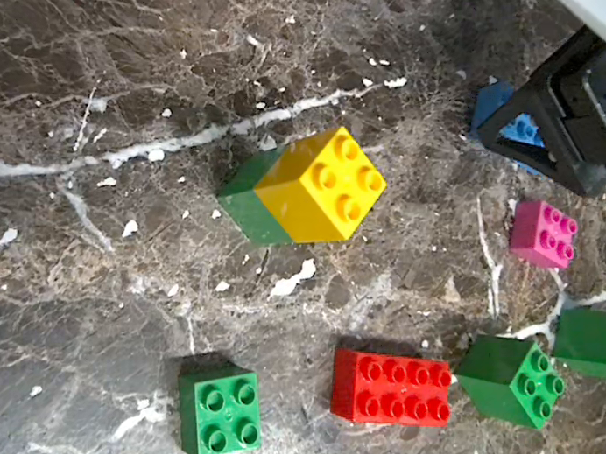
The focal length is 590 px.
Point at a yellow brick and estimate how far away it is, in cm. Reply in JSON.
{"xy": [323, 184], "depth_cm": 23.0}
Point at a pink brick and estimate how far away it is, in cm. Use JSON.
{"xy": [545, 234], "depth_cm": 36.7}
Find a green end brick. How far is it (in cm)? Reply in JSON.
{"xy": [510, 376], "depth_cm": 32.0}
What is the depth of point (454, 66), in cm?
38.3
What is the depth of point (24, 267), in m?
0.25
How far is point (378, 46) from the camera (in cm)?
35.7
